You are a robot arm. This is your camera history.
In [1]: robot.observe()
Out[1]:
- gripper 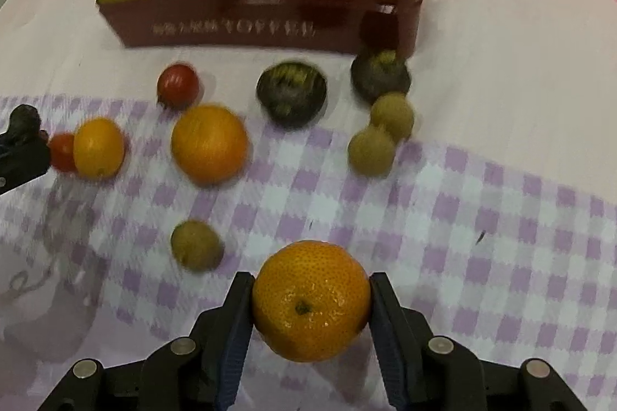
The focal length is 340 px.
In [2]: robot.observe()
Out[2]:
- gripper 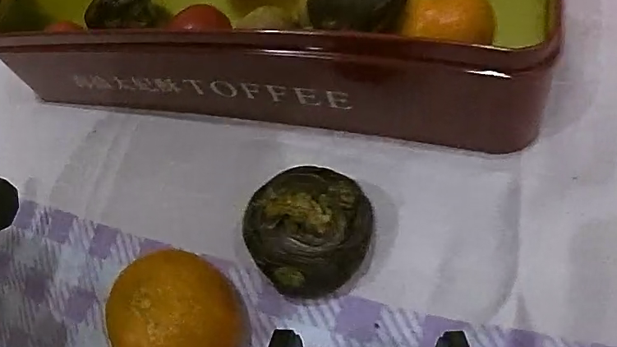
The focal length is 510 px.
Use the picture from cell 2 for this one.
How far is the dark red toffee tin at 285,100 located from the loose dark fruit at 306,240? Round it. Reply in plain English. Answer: About 2 inches, straight-line.
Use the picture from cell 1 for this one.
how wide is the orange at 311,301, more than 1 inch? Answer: yep
